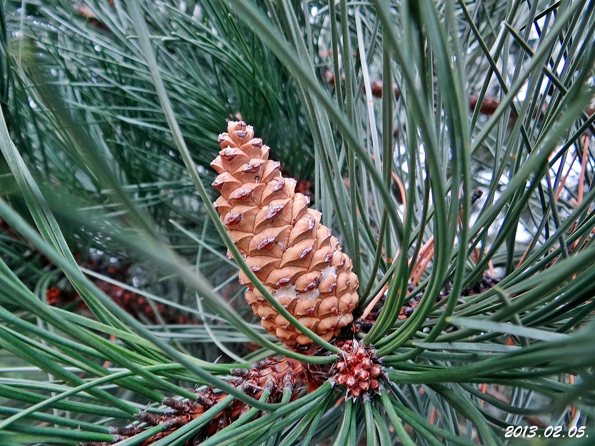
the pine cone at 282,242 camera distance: 6.3 in
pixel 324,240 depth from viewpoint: 6.6 in
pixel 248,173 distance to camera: 6.4 in
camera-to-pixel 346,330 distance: 6.9 in
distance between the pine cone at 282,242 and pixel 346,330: 1.5 in
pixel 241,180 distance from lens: 6.4 in
